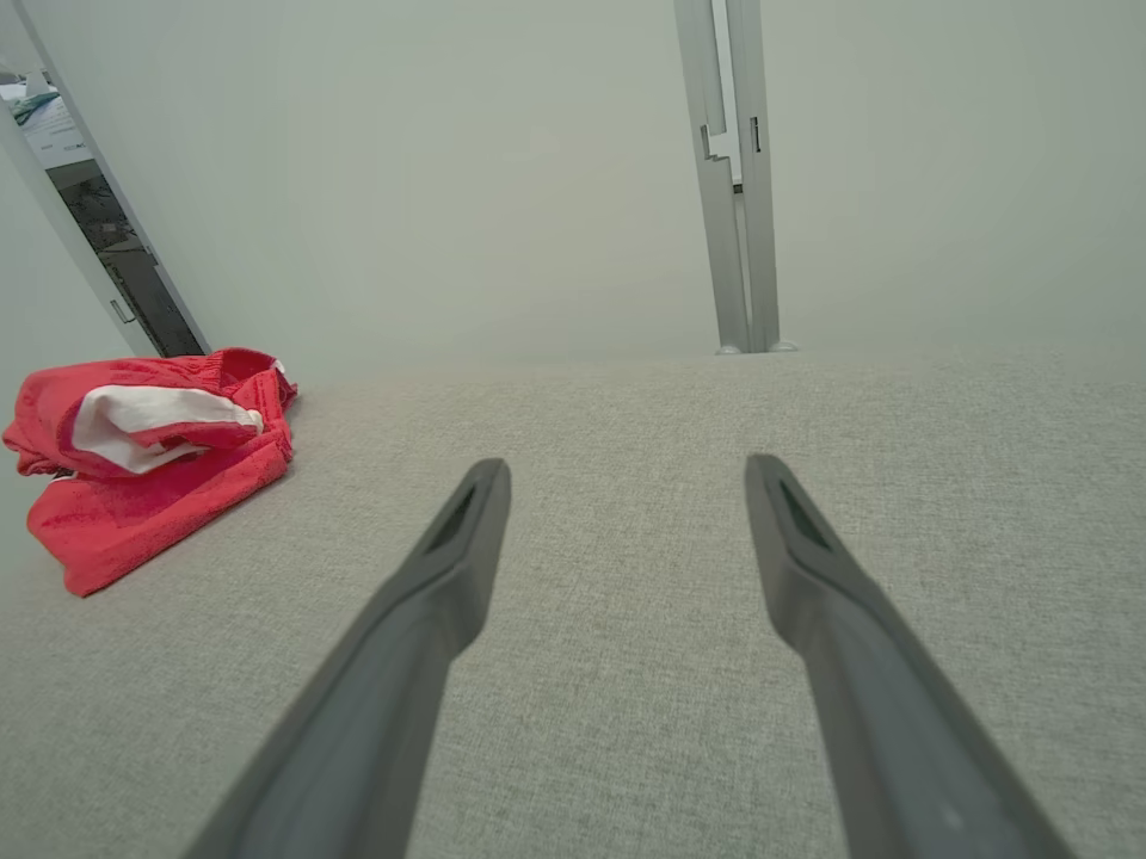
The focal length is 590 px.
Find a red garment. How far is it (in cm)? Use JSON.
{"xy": [162, 427], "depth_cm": 36.9}
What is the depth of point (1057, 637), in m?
0.20
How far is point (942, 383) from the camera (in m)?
0.34
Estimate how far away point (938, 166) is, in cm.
57.6
